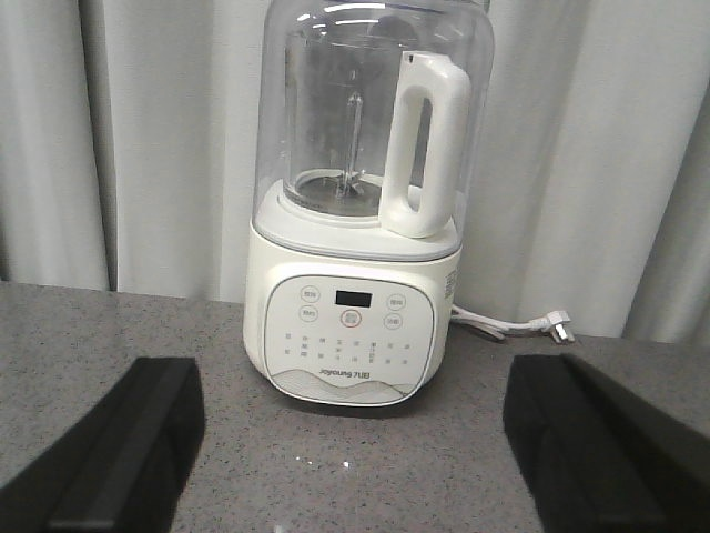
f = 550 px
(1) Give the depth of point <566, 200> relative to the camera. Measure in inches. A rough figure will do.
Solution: The camera is 25 inches from point <566, 200>.
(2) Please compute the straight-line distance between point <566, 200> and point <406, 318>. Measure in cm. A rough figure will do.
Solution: I get 29 centimetres.
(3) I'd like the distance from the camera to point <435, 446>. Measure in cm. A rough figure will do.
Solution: I'd say 50 centimetres.
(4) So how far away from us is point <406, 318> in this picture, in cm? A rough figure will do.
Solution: Estimated at 47 centimetres.
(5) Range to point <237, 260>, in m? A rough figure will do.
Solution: The depth is 0.66 metres.
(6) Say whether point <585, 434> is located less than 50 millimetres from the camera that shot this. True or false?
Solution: False.
